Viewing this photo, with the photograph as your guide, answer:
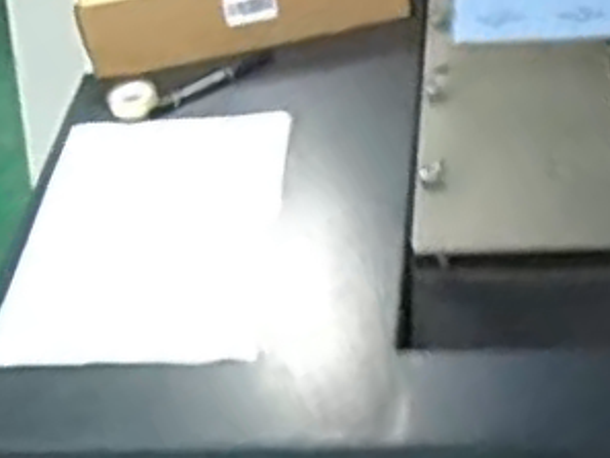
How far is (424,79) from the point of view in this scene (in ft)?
3.609

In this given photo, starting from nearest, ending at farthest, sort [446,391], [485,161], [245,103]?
[446,391] < [485,161] < [245,103]

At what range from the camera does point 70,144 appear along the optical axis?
1093mm

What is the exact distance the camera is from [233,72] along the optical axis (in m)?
1.190

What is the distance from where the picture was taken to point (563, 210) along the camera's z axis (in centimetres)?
94.4

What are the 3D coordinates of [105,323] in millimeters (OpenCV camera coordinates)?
(-152, 72, 929)

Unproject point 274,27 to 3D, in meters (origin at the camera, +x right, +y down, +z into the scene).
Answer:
(-0.030, -0.200, 1.192)

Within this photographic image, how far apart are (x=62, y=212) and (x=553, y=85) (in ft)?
1.464

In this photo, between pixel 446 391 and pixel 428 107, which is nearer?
pixel 446 391

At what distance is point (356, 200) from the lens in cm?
99.1

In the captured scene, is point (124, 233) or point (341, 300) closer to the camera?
point (341, 300)

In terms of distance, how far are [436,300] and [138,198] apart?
28.3 cm

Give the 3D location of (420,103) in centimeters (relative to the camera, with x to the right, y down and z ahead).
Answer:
(10.3, -11.3, 107.6)

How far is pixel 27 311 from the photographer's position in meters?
0.939

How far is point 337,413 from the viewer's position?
0.867 metres

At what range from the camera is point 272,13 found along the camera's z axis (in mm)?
1183

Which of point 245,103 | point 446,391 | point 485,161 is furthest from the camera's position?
point 245,103

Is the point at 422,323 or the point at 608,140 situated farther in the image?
the point at 608,140

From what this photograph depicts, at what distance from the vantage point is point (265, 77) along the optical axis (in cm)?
118.0

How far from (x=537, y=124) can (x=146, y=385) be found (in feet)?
1.320

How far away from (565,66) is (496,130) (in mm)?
120

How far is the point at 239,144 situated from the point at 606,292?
1.183 ft

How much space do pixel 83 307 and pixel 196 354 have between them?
0.111m
